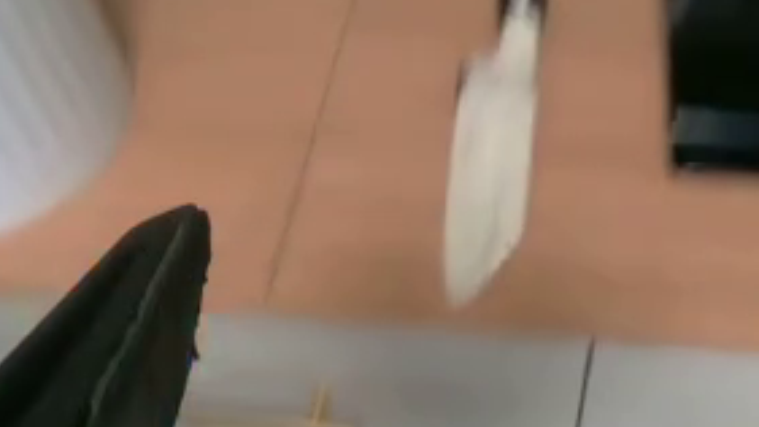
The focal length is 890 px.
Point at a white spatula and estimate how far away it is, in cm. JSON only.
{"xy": [498, 82], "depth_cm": 47.6}
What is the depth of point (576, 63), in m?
0.500
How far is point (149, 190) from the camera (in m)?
0.456
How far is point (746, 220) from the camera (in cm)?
44.5
